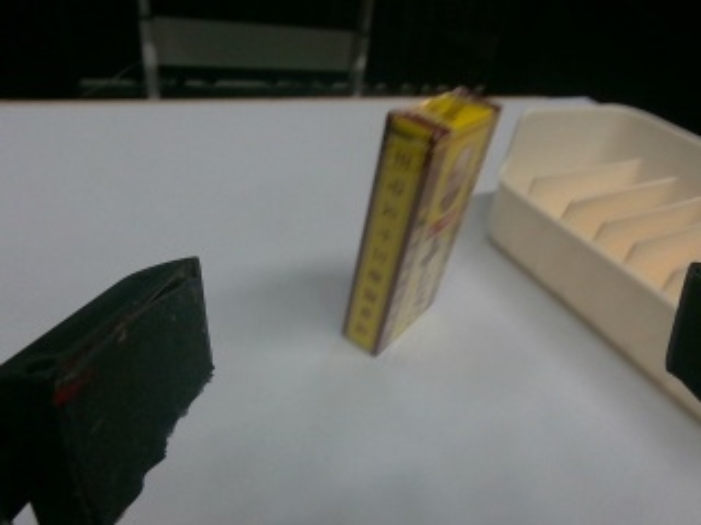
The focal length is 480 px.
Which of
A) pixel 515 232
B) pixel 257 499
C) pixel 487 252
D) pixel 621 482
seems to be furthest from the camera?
pixel 487 252

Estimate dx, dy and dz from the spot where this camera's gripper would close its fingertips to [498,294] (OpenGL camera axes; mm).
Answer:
(75, -13, -187)

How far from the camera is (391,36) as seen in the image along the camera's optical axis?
215.3 cm

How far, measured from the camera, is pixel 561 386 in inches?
9.59

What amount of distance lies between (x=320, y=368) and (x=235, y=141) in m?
0.254

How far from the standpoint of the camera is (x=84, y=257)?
0.273 m

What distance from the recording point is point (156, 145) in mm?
389

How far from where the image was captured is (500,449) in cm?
21.0

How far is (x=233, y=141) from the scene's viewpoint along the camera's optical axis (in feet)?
1.362

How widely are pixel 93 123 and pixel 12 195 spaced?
0.117 meters

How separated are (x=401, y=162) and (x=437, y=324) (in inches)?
4.59

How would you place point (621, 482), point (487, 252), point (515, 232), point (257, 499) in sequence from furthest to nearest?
point (487, 252) → point (515, 232) → point (621, 482) → point (257, 499)

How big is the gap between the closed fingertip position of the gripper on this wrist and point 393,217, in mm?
88

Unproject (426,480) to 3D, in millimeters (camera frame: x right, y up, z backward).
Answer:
(32, -91, -195)

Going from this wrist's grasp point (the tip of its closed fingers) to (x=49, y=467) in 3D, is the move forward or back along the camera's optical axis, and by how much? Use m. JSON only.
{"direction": "back", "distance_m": 0.052}

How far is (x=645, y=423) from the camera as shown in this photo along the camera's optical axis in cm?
23.1

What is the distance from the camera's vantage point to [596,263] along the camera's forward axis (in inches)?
9.99

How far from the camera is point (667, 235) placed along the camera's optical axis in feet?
0.892

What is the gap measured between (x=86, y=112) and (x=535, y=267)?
381mm

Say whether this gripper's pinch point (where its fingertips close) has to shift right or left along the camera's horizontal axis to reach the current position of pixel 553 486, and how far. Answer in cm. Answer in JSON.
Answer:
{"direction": "right", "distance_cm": 6.8}

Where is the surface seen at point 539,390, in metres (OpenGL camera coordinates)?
(0.099, -0.067, -0.240)

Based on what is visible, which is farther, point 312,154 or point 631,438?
point 312,154

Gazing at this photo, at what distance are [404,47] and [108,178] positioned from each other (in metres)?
2.089

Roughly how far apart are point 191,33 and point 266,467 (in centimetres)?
178.1

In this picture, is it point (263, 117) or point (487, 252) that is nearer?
point (487, 252)

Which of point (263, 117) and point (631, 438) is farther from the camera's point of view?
point (263, 117)

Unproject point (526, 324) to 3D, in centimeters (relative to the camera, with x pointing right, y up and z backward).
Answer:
(10.7, -3.8, -27.8)
